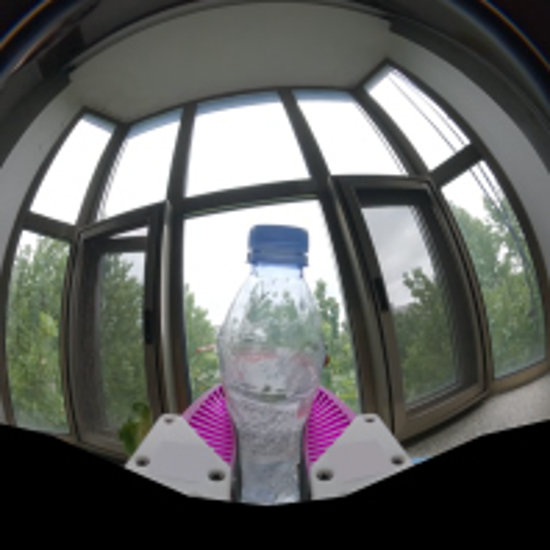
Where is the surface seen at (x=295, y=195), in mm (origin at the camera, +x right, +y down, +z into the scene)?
(96, -361, 1065)

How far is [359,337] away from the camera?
0.832m

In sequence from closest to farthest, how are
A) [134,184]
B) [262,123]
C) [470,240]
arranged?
1. [470,240]
2. [134,184]
3. [262,123]

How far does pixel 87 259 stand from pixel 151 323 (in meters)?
0.612

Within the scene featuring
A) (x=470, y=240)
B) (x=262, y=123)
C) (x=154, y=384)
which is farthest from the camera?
(x=262, y=123)

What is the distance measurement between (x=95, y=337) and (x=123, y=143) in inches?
55.67

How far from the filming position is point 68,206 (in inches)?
38.58

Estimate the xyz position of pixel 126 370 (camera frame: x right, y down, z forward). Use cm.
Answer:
(-61.9, 39.5, 81.6)

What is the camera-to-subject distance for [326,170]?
111.0cm

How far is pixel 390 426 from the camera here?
637 millimetres

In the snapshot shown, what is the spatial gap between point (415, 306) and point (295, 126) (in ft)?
3.862

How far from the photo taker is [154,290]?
81.7 cm

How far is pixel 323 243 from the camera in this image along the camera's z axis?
0.999 metres

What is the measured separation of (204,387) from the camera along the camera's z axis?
803 mm

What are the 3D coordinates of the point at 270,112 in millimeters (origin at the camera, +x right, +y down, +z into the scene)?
(-18, -1091, 1360)

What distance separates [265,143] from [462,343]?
1433 millimetres

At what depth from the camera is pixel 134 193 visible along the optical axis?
1.159 meters

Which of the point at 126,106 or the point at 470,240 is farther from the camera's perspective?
the point at 126,106

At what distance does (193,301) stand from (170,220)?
0.398m

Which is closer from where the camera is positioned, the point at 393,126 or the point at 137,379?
the point at 137,379

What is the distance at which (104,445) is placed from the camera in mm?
597

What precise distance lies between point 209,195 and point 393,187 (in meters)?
0.858

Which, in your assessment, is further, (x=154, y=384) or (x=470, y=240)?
(x=470, y=240)
